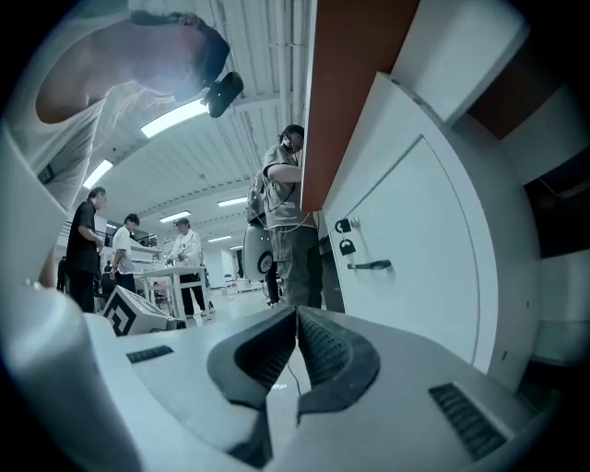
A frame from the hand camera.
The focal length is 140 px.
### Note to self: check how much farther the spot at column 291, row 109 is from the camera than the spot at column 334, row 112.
by 141.9 centimetres

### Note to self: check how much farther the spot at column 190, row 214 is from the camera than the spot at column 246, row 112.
by 190.0 centimetres

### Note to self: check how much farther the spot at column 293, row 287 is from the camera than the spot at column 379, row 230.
by 63.5 centimetres

